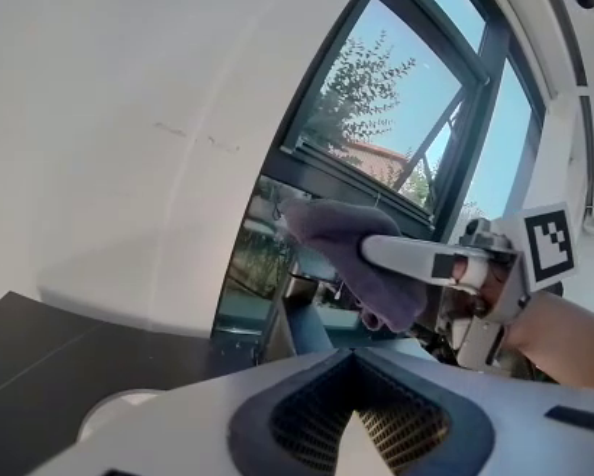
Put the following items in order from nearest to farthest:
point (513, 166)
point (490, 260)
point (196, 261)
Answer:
point (490, 260) → point (196, 261) → point (513, 166)

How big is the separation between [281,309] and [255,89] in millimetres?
289

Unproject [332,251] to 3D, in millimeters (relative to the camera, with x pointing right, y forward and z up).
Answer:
(29, 178, -11)

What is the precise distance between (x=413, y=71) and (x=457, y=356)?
980 mm

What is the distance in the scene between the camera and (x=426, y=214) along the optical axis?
2.620 ft

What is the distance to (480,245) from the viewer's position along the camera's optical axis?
14.7cm

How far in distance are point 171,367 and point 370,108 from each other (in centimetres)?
83.8

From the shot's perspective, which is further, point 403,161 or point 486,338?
point 403,161

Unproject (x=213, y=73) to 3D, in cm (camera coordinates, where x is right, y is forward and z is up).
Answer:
(-12.0, 25.5, 21.5)

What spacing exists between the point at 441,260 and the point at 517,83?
2089 millimetres

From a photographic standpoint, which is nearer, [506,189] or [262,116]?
[262,116]

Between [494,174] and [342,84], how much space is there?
1.13m

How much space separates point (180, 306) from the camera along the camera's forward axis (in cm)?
32.6

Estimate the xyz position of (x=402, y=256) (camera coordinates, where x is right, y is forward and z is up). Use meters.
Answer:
(0.080, 0.155, -0.014)

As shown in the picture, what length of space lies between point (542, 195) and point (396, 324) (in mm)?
1872

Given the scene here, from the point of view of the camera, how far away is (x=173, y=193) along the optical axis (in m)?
0.28

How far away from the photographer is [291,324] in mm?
223

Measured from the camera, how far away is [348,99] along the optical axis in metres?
0.63

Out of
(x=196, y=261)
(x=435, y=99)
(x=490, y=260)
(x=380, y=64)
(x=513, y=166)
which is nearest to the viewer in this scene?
(x=490, y=260)

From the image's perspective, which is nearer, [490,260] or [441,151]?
[490,260]

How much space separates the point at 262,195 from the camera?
2.316 feet

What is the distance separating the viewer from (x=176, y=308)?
0.32 m

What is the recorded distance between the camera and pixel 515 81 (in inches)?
35.56
